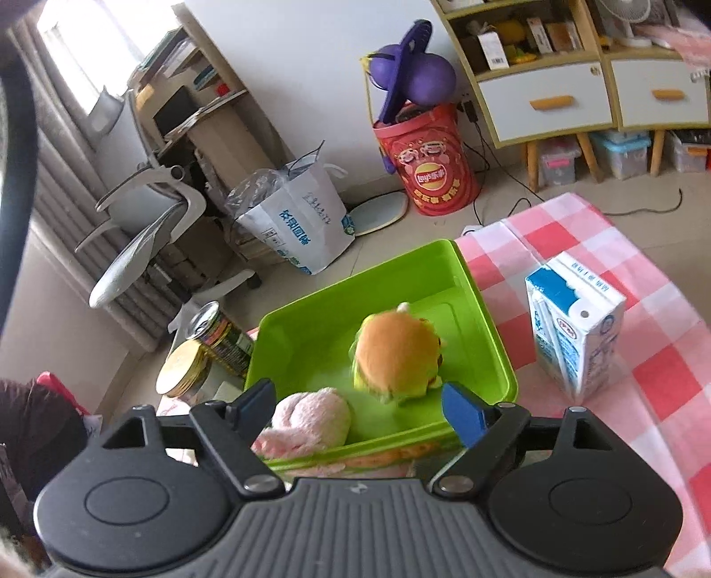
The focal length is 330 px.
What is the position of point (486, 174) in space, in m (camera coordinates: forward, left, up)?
(1.046, -0.455, 0.478)

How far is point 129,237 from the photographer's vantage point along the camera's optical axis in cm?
132.0

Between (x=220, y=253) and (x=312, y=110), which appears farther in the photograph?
(x=220, y=253)

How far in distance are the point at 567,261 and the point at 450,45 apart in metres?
0.965

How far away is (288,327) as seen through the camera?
0.411 meters

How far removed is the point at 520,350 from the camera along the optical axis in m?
0.281

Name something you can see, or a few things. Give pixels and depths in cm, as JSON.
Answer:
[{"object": "carton", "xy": [578, 334], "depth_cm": 16.6}]

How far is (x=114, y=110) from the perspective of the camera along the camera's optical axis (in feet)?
2.864

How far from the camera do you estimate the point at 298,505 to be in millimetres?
50

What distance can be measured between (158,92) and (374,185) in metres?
1.255

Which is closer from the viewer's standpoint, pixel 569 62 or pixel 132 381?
pixel 569 62

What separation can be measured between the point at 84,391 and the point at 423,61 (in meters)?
1.972

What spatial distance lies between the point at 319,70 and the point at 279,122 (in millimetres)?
301

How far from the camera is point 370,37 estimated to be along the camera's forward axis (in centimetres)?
82.3

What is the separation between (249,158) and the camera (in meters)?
1.230

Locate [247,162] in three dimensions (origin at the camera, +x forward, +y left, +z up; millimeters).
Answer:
(1216, 456, 604)

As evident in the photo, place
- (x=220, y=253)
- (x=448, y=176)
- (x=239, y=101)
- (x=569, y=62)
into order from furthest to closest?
(x=220, y=253) → (x=239, y=101) → (x=448, y=176) → (x=569, y=62)

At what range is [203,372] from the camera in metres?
0.351
